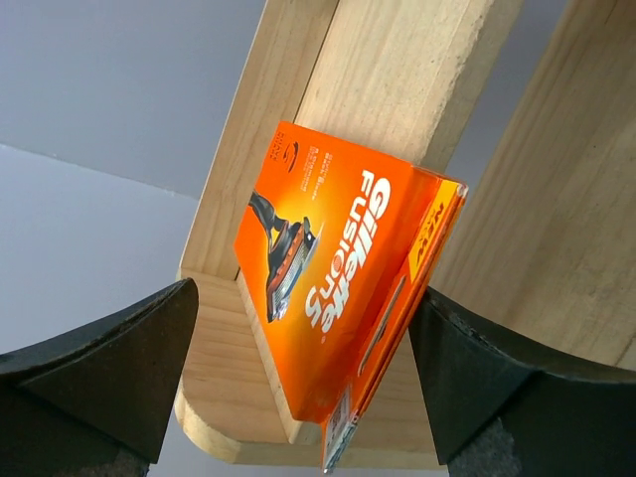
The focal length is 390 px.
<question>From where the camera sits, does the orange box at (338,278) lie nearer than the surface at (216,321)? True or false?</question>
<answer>True</answer>
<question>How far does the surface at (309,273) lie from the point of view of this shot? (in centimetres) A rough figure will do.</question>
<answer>It's 16 centimetres away.</answer>
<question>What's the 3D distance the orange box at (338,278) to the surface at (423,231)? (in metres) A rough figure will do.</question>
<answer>Estimated: 0.04 metres.</answer>
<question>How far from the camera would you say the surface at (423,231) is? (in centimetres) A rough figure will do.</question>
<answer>That's 12 centimetres.</answer>
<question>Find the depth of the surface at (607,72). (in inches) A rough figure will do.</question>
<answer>The camera is 13 inches from the surface at (607,72).</answer>
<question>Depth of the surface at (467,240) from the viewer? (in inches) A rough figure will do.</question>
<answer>I'd estimate 16 inches.</answer>
